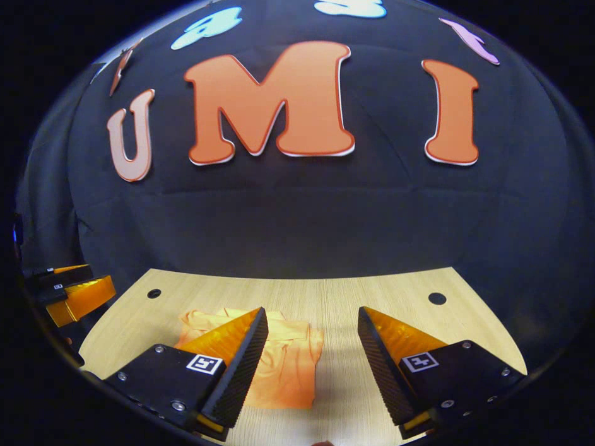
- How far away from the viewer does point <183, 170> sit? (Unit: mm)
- 413 mm
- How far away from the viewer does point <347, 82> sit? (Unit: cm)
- 28.8 cm
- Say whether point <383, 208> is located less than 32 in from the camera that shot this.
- Yes
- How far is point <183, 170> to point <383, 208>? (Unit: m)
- 0.474 m
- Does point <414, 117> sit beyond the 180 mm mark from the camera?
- Yes
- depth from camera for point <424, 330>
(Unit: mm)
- 309 mm
